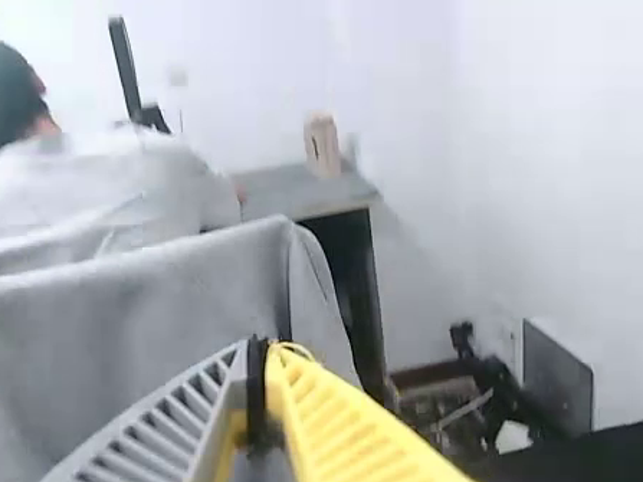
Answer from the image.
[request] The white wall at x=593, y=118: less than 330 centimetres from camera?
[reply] Yes
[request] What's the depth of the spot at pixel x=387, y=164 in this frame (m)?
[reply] That's 2.247 metres.
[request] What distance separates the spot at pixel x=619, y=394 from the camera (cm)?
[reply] Depth: 154.6 centimetres.
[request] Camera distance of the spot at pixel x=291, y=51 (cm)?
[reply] Maybe 223.4 centimetres.
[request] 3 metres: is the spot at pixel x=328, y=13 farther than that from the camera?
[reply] No
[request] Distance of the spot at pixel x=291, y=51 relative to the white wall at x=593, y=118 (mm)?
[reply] Estimated: 1114 millimetres.
